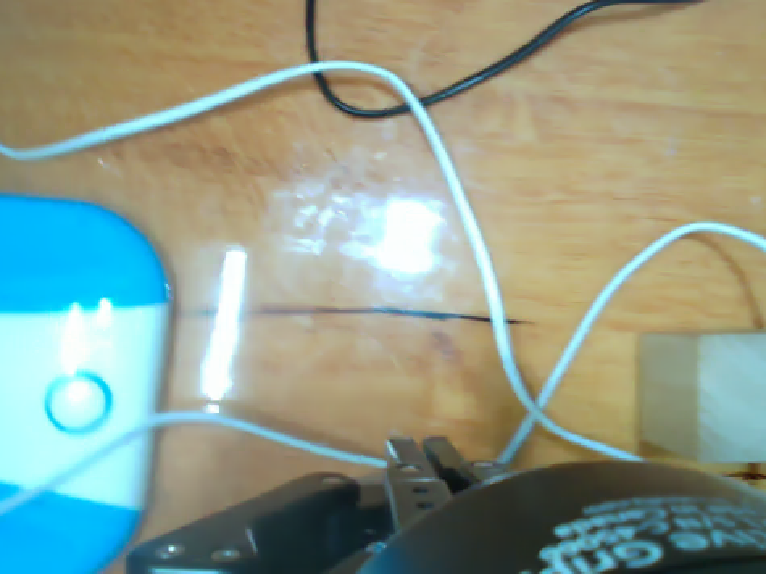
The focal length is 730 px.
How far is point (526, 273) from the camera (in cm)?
32.8
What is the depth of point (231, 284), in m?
0.333
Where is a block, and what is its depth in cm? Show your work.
Pixel: (720, 379)
Edges: (719, 334), (719, 461)
Size in pixels = 461 - 334 = 127 px
Actual size ≈ 4.7 cm
Depth = focal length × actual size / size in pixels = 730 × 4.7 / 127 = 27.0 cm
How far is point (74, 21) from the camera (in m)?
0.341
